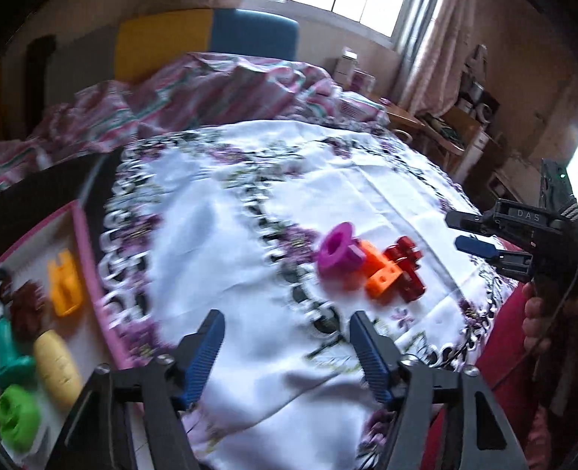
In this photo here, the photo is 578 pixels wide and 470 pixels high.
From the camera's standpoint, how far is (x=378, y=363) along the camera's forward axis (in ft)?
0.241

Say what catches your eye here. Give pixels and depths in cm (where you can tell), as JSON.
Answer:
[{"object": "pink-rimmed tray", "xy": [89, 260]}, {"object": "orange holed block", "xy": [380, 273], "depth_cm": 23.6}, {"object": "cream cylinder", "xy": [59, 368]}, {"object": "magenta spool", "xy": [339, 252], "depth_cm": 22.8}, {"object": "white embroidered cloth", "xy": [251, 222], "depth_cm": 27.2}]

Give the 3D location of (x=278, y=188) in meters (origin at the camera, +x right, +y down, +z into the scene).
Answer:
(-0.015, -0.069, 0.331)

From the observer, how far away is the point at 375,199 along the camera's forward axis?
0.372 metres

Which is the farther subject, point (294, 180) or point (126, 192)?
point (294, 180)

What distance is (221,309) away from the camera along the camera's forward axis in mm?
190

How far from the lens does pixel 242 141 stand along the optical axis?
403 mm

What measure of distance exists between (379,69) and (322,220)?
5.224ft

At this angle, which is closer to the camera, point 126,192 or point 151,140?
point 126,192

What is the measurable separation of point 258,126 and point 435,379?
48.6 cm

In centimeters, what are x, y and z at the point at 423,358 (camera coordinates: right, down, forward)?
(14.7, 12.9, 18.9)

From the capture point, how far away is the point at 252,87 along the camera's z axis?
508 millimetres

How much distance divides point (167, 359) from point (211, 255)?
16.4 cm

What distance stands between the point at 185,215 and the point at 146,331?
0.471 feet

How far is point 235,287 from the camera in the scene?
20.8 cm

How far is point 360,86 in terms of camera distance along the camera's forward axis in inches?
44.04

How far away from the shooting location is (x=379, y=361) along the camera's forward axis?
7.3 centimetres

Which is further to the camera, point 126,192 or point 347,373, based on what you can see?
point 126,192
